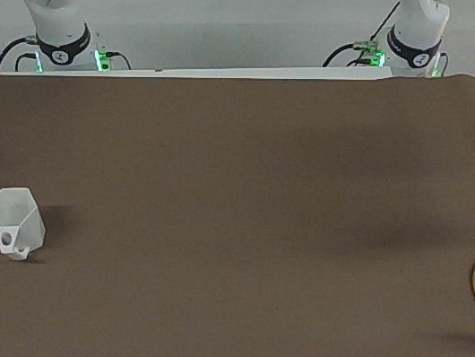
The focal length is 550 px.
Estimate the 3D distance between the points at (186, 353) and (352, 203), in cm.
42.0
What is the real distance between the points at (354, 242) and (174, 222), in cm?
33.2
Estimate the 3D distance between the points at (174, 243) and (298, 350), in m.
0.286
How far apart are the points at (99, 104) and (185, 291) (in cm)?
48.1
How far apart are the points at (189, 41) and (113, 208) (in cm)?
106.4
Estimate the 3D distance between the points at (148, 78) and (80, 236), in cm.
41.9
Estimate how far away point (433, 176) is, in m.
1.083
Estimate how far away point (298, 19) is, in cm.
189.1
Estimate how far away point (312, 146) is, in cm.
113.4
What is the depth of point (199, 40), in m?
1.943
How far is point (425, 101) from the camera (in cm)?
120.3
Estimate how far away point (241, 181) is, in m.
1.078
